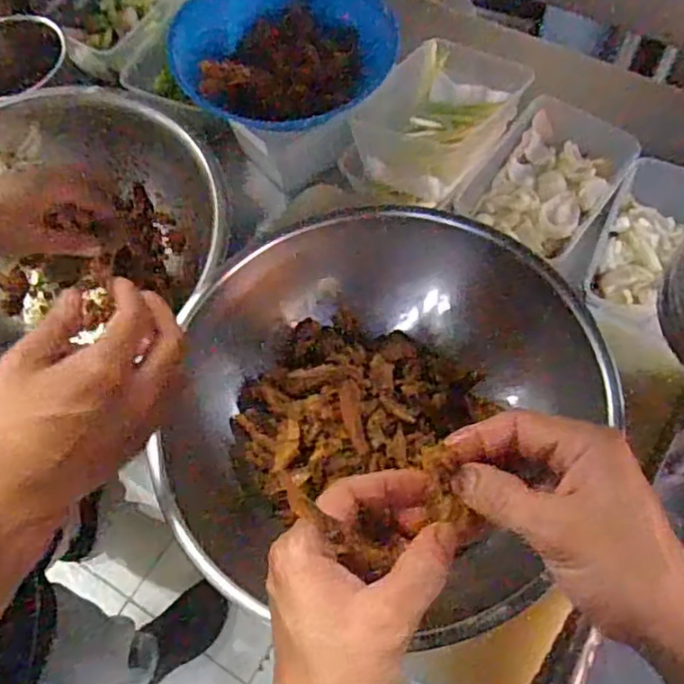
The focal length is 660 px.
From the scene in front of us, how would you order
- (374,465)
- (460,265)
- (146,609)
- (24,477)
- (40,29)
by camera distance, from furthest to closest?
1. (146,609)
2. (40,29)
3. (460,265)
4. (374,465)
5. (24,477)

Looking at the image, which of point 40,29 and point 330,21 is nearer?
point 330,21

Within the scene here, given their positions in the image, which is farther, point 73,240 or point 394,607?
point 73,240

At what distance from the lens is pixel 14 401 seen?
333mm

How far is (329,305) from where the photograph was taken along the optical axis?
56.3 cm

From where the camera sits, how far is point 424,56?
0.670 metres

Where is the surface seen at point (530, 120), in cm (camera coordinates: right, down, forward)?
(19.2, -22.6, 67.1)

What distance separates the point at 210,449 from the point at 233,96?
33.5 cm

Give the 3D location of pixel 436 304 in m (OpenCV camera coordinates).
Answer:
(0.080, -0.031, 0.554)

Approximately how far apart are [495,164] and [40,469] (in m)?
0.510

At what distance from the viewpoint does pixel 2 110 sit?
62.1 cm

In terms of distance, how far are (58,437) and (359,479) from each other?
0.157 m

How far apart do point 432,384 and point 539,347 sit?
3.51 inches

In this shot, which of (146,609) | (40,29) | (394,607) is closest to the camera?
(394,607)

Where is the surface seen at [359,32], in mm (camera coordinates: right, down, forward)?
(17, -303, 645)

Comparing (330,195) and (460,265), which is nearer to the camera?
(460,265)

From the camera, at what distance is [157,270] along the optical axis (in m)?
0.676

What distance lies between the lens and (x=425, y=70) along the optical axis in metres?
0.676

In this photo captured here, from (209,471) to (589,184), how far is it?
46.2cm

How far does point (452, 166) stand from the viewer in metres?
0.596

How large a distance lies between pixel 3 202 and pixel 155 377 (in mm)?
269

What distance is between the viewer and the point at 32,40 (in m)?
0.716

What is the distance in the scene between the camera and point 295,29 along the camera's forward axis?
634mm
